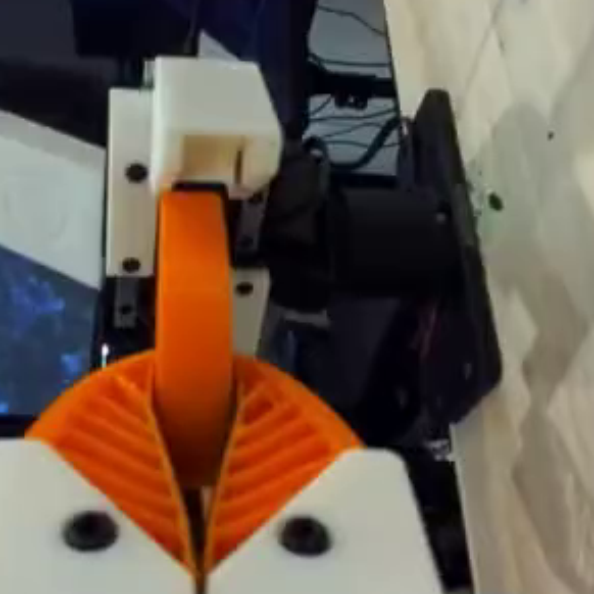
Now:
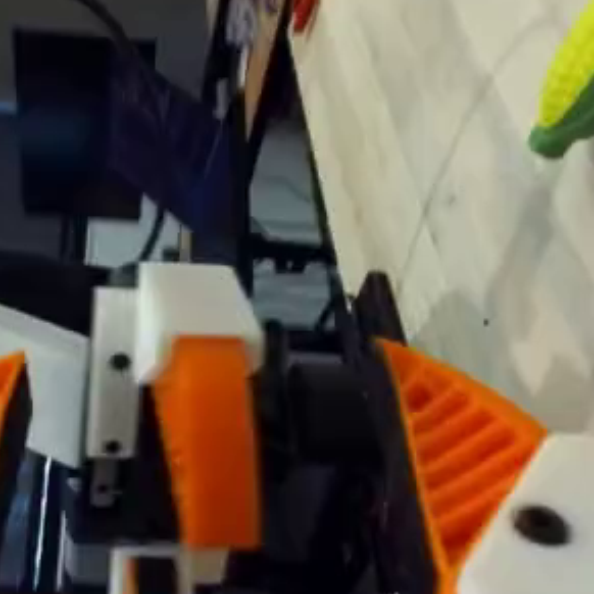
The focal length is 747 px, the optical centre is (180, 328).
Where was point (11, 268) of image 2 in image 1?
[29, 79]
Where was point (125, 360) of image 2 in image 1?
[141, 170]
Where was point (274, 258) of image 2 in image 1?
[335, 94]
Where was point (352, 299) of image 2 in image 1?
[408, 122]
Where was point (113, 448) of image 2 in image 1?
[131, 266]
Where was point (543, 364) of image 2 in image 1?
out of view
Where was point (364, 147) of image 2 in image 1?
out of view
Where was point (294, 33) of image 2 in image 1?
out of view
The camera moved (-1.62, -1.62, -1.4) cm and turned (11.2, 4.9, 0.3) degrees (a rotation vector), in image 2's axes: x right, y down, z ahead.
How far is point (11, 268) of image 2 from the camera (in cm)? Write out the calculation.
In image 1: (29, 79)
Lens distortion: small
Corrected for the turn = (29, 79) rotated by (-11.2, -4.9, -0.3) degrees = (-32, 231)
Parallax in x = -32 - 11 = -43 px
Pixels from centre = -32 - 180 = -212 px
Depth = (focal length * move right - pixels from centre * move ahead) / parallax = (747 * (-1.62) - (-212) * (-1.4)) / (-43) = (-1210.14 - 296.8) / (-43) = -1506.94 / (-43) = 35.0 cm
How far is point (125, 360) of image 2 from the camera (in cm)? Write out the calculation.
In image 1: (141, 170)
Lens distortion: small
Corrected for the turn = (141, 170) rotated by (-11.2, -4.9, -0.3) degrees = (77, 318)
Parallax in x = 77 - 125 = -48 px
Pixels from centre = 77 - 180 = -103 px
Depth = (focal length * move right - pixels from centre * move ahead) / parallax = (747 * (-1.62) - (-103) * (-1.4)) / (-48) = (-1210.14 - 144.2) / (-48) = -1354.34 / (-48) = 28.2 cm
